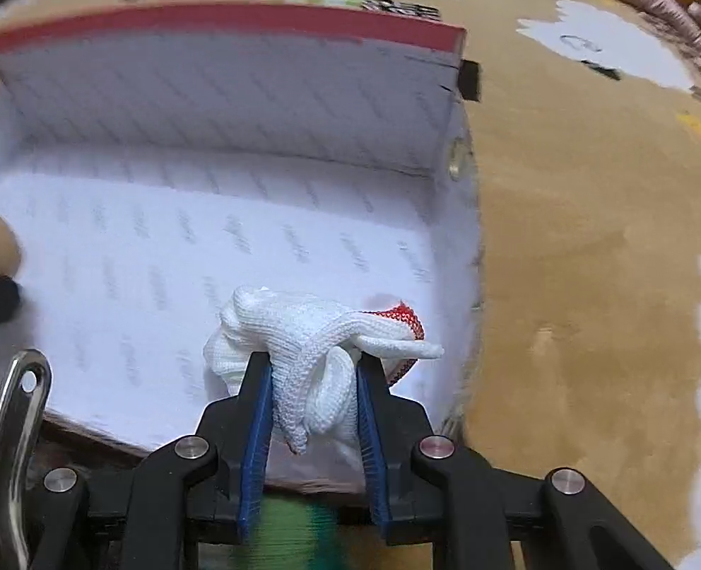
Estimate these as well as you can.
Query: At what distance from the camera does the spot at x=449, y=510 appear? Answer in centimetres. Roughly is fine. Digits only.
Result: 6
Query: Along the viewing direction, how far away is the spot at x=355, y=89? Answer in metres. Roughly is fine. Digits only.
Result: 0.17
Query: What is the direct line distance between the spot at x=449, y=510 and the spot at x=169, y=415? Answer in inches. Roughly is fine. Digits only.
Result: 5
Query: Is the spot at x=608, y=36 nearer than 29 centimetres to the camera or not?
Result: no
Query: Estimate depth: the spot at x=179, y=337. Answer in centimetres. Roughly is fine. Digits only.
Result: 16
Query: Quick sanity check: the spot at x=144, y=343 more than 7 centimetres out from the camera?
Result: yes
